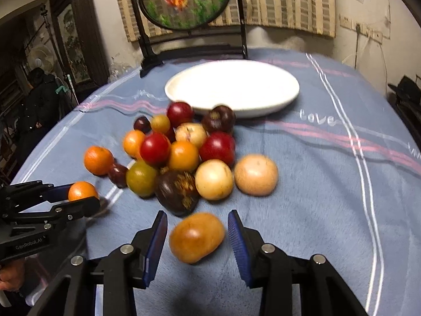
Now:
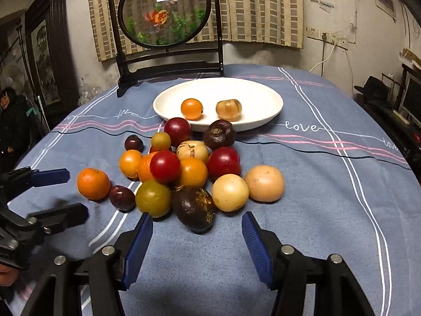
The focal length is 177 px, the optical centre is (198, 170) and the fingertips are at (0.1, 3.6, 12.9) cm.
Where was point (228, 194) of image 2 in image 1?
[207, 181]
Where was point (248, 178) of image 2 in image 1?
[237, 167]
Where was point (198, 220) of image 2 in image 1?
[175, 203]
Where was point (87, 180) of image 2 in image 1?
[92, 157]
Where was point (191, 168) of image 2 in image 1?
[180, 152]
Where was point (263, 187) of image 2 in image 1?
[250, 178]
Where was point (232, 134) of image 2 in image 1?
[230, 120]
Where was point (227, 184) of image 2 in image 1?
[210, 171]
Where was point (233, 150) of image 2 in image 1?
[229, 137]
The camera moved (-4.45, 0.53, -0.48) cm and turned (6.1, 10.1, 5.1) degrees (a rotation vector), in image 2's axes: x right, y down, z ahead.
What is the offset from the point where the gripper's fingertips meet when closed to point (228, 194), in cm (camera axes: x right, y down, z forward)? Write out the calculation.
In image 1: (207, 181)
Lens distortion: small
With the camera's turn undone = (207, 181) rotated by (-6.1, -10.1, -5.1) degrees = (177, 201)
Disparity in x = 177 - 228 = -51 px
Pixels from centre = 177 - 198 = -21 px
Depth = (focal length * move right - pixels from centre * move ahead) / disparity = (177 * (-4.45) - (-21) * (-0.48)) / (-51) = (-787.65 - 10.08) / (-51) = -797.73 / (-51) = 15.6 cm
Right of the camera = (x - centre x) * depth / focal length = (228 - 198) * 15.6 / 177 = 2.6 cm
Down from the camera = (y - centre y) * depth / focal length = (194 - 170) * 15.6 / 177 = 2.1 cm
Offset = (right, down, depth) - fingertips = (2.6, 2.1, 15.6) - (0.1, 3.6, 12.9) = (2.5, -1.5, 2.7) cm
Between the fingers? no
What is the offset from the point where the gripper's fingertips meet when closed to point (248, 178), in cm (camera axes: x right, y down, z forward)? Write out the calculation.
In image 1: (237, 167)
Lens distortion: small
With the camera's turn undone = (237, 167) rotated by (-6.1, -10.1, -5.1) degrees = (206, 184)
Disparity in x = 206 - 248 = -42 px
Pixels from centre = 206 - 198 = 8 px
Depth = (focal length * move right - pixels from centre * move ahead) / disparity = (177 * (-4.45) - 8 * (-0.48)) / (-42) = (-787.65 - (-3.84)) / (-42) = -783.81 / (-42) = 18.7 cm
Right of the camera = (x - centre x) * depth / focal length = (248 - 198) * 18.7 / 177 = 5.3 cm
Down from the camera = (y - centre y) * depth / focal length = (178 - 170) * 18.7 / 177 = 0.8 cm
Offset = (right, down, depth) - fingertips = (5.3, 0.8, 18.7) - (0.1, 3.6, 12.9) = (5.2, -2.8, 5.8) cm
Between the fingers? no
